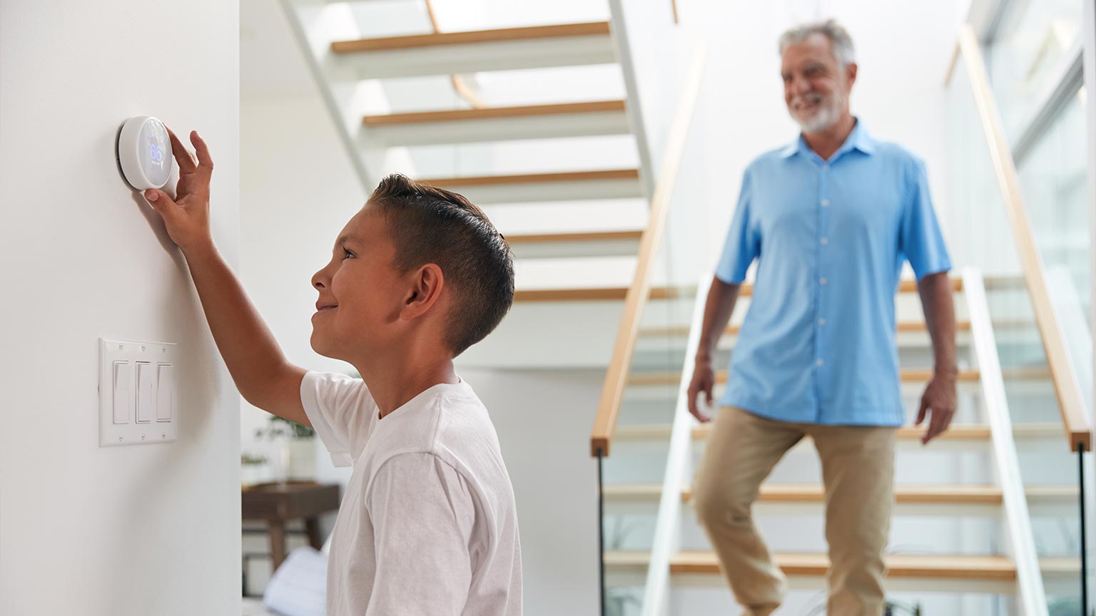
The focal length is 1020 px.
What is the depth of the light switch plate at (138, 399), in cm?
106.2
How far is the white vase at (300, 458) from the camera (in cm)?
578.9
